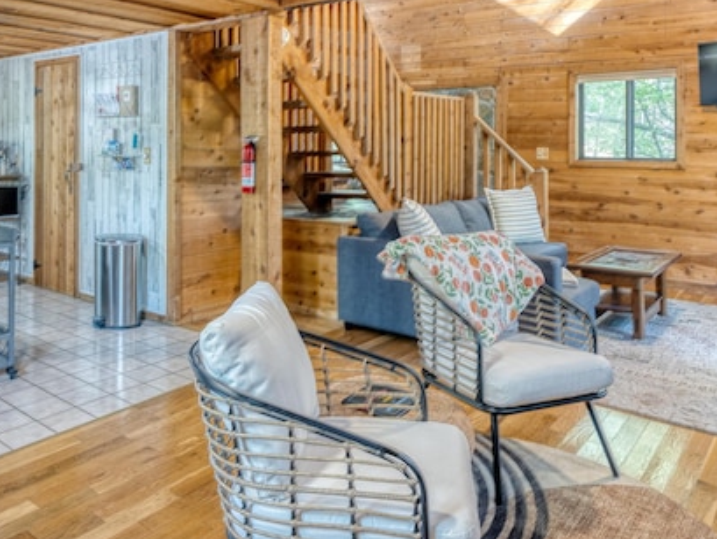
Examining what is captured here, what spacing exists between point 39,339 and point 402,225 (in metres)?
2.63

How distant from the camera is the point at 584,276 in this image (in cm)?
501

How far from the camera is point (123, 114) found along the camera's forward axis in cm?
521

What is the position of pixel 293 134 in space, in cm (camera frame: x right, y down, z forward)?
(-60, -123, 600)

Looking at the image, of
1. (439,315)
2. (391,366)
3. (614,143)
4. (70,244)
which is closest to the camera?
(391,366)

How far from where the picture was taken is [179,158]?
16.0 ft

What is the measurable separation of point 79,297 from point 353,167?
8.96 ft

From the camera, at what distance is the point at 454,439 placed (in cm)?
185

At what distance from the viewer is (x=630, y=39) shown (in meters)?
6.61

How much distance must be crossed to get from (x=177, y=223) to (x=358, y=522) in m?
3.82

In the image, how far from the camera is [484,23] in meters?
7.31

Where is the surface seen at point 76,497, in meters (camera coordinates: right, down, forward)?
(-1.05, 0.85, 2.39)

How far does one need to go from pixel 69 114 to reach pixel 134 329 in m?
2.22

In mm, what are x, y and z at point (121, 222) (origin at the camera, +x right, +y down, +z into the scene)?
(-1953, -391, 5332)

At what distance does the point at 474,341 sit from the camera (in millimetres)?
2443

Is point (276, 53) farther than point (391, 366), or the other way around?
point (276, 53)

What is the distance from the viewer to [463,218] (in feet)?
18.1

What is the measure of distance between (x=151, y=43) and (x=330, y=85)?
1436mm

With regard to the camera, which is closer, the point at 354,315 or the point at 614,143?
the point at 354,315

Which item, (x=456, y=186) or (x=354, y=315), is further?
(x=456, y=186)

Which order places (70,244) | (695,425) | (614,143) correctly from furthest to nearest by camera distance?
(614,143)
(70,244)
(695,425)

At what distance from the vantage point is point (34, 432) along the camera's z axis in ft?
9.66

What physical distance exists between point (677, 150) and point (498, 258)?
4719 millimetres
